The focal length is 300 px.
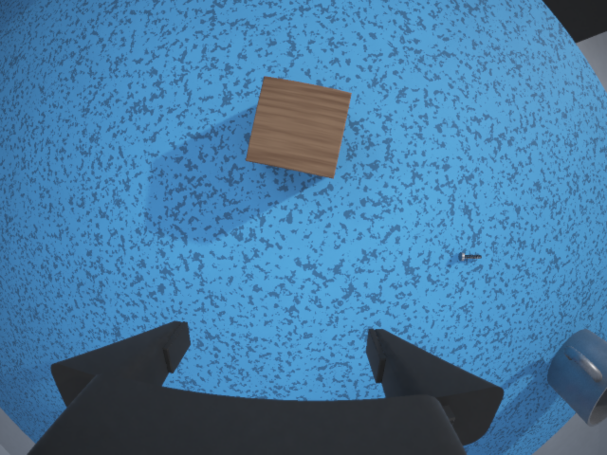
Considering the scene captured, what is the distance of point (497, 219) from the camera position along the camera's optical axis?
0.687 ft

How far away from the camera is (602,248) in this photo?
0.21 meters

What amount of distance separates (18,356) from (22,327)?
6.7cm

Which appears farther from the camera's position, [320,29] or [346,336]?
[346,336]

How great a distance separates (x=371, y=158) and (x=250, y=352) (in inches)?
6.99

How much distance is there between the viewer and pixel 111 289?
226 millimetres

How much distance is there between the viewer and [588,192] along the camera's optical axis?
0.20m

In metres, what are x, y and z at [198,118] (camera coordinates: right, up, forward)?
(-0.075, 0.078, 0.200)

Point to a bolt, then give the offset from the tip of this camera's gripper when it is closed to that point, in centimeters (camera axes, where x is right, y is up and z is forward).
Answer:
[464,256], offset (13.3, 2.4, 9.0)

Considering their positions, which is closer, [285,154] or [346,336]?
[285,154]

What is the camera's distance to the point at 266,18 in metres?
0.18

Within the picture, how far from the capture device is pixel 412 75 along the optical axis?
0.19 m

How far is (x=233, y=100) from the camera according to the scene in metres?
0.20

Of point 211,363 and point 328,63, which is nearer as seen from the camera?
point 328,63

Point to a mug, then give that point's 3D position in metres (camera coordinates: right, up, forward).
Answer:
[578,379], at (0.278, -0.154, 0.190)

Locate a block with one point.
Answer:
[299,126]

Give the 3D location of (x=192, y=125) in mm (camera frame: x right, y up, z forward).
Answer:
(-80, 73, 201)

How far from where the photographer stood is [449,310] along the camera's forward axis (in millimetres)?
224

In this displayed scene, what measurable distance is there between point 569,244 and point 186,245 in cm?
34.2

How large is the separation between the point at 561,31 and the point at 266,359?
1.361 feet
